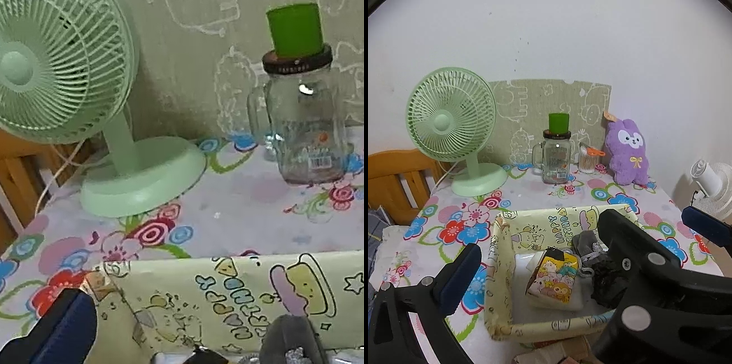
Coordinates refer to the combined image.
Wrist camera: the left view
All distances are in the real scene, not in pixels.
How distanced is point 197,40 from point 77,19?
0.762 ft

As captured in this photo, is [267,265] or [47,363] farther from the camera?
[267,265]

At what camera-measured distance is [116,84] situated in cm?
41.0

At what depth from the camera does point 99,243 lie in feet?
1.55

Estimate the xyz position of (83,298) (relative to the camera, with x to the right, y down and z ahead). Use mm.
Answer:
(-28, 31, 113)

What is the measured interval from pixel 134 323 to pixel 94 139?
46.5 cm

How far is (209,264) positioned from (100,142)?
49.6 cm

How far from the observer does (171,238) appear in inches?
17.50

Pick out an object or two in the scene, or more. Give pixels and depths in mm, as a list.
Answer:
- grey pouch (293, 353): 200 mm

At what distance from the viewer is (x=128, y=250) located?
442 millimetres

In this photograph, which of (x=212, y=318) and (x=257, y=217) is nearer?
(x=212, y=318)

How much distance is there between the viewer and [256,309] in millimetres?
245

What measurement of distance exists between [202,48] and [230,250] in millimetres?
293

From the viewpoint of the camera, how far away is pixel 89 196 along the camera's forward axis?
54.6 centimetres

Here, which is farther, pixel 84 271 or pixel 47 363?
pixel 84 271

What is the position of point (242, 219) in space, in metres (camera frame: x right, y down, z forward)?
(0.061, 0.038, 0.436)

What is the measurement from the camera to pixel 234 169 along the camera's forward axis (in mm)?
526

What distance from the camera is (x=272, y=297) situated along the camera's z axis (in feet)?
0.78
